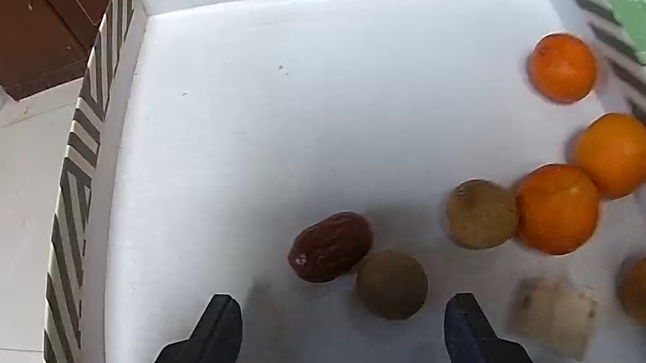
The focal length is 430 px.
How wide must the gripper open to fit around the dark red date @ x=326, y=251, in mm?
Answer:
18 mm.
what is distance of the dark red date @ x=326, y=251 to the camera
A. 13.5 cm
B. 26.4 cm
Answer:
A. 13.5 cm
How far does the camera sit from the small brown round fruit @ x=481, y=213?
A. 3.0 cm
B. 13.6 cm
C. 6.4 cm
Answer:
B. 13.6 cm
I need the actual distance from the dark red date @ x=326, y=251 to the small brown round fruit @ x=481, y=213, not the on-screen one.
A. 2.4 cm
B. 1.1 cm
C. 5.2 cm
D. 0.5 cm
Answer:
C. 5.2 cm
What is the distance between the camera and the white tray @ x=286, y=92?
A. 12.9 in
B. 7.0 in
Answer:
B. 7.0 in
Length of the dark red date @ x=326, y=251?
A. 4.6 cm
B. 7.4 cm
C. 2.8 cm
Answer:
C. 2.8 cm
